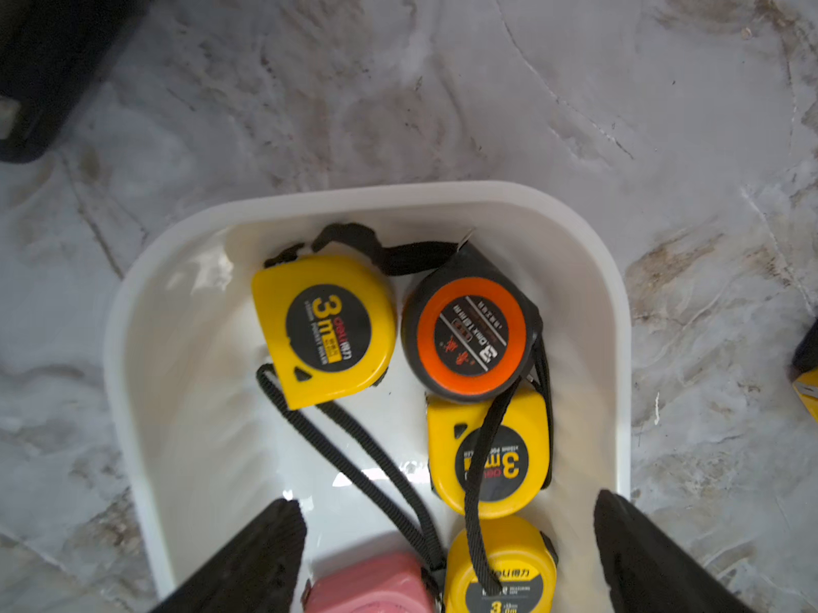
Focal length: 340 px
What is the forward (approach-axis) distance from the jaw tips to the small yellow tape measure at column 521, row 552? Use a full sentence.
Projected onto the approach axis, the distance from the fingertips to the small yellow tape measure at column 521, row 552 comes to 1.5 inches.

Quick one: is the small yellow tape measure at column 521, row 552 leftward of the tool tip? (yes/no)
no

In the wrist camera's image, what's the vertical gap between the small yellow tape measure at column 521, row 552 and the gripper's pointing direction? Use a full sentence.
In the wrist view, the vertical jog that puts the tool tip in line with the small yellow tape measure at column 521, row 552 is 3.2 inches down.

